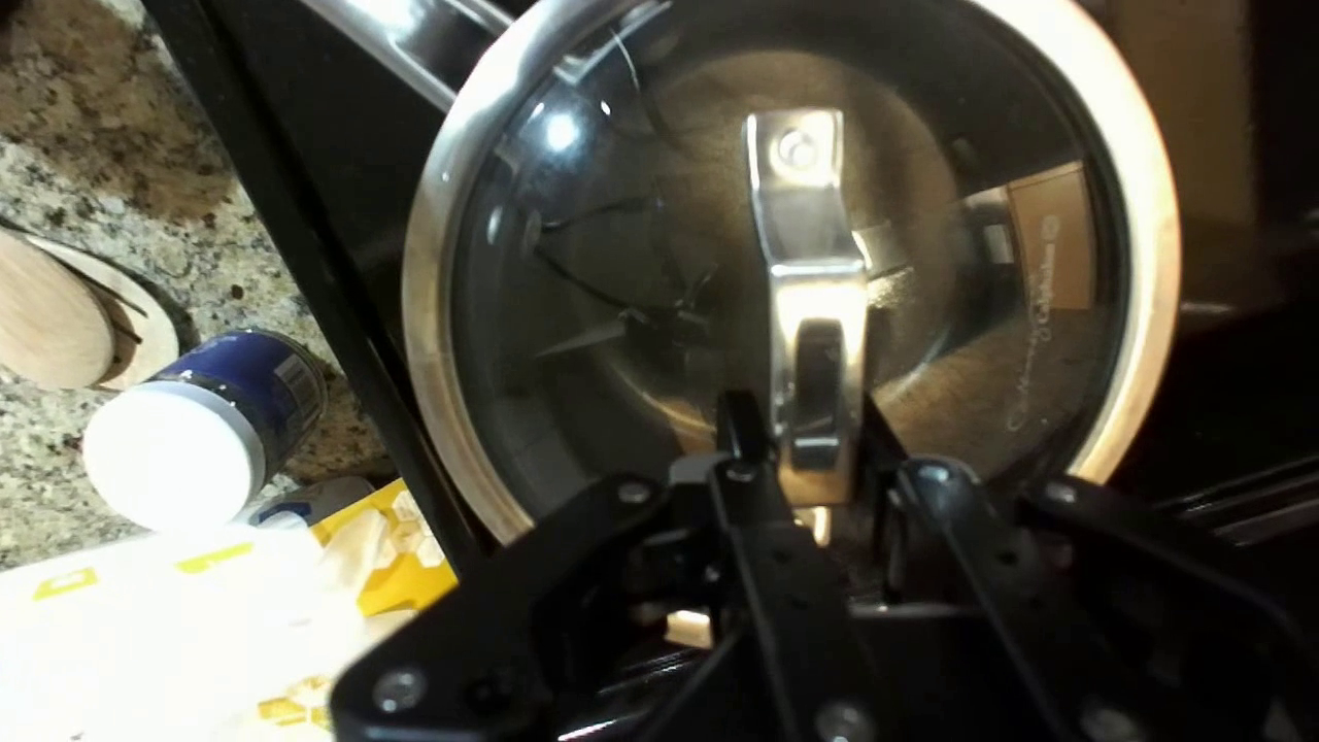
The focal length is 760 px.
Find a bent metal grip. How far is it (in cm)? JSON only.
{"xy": [807, 233], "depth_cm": 14.3}
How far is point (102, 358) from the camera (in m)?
0.355
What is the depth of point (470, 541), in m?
0.345
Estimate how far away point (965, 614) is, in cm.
9.9
